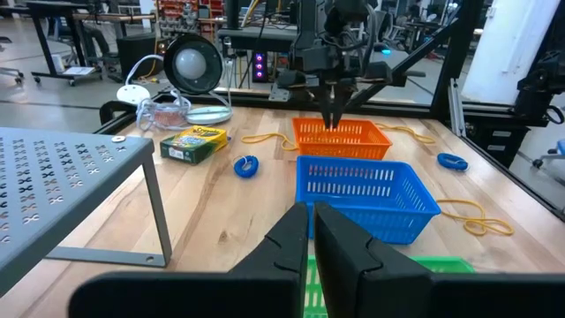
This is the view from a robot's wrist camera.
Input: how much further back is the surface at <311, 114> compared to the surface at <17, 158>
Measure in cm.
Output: 53.5
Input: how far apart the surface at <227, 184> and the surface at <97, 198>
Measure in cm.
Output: 25.8
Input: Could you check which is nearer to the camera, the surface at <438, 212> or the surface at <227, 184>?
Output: surface at <438, 212>
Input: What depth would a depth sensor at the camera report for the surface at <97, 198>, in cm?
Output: 16.7
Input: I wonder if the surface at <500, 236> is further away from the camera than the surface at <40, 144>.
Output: Yep
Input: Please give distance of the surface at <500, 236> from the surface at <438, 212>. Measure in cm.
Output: 13.1
